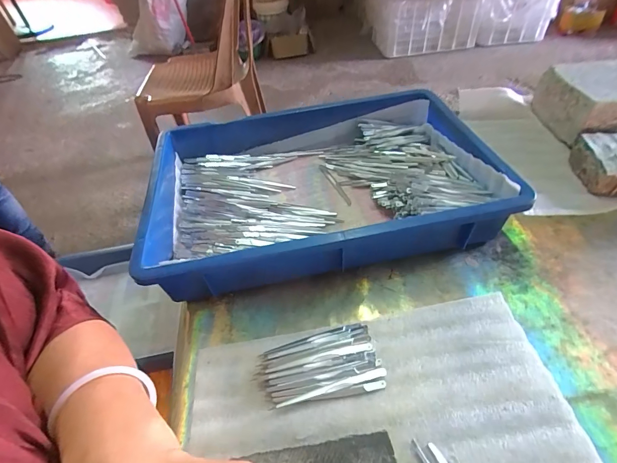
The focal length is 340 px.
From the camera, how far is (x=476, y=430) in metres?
0.281

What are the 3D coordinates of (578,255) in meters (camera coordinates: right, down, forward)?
(0.315, 0.028, 0.398)

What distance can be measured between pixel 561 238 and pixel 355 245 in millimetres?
268

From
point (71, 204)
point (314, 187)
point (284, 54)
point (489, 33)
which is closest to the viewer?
point (314, 187)

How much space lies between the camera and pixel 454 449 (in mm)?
273

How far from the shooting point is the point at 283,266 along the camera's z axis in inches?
13.98

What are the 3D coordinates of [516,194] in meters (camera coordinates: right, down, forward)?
(0.224, -0.039, 0.366)

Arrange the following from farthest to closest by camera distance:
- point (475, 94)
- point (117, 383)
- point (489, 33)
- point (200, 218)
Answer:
point (489, 33)
point (475, 94)
point (200, 218)
point (117, 383)

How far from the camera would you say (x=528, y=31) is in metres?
2.040

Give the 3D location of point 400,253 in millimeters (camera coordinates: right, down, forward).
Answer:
(106, 25, 393)

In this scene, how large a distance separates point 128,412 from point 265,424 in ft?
0.417

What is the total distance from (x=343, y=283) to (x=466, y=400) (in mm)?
164

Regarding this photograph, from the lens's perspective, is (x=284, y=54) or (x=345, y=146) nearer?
(x=345, y=146)

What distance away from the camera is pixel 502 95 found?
0.592 meters

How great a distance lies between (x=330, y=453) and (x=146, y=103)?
121.3cm

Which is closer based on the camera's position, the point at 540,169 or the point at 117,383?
the point at 117,383

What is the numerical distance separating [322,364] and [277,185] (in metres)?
0.279

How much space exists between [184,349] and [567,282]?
0.420 metres

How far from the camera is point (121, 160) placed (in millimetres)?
1709

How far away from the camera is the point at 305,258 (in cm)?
35.4

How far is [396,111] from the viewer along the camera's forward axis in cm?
55.1

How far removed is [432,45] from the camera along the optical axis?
86.83 inches

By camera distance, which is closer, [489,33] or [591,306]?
[591,306]
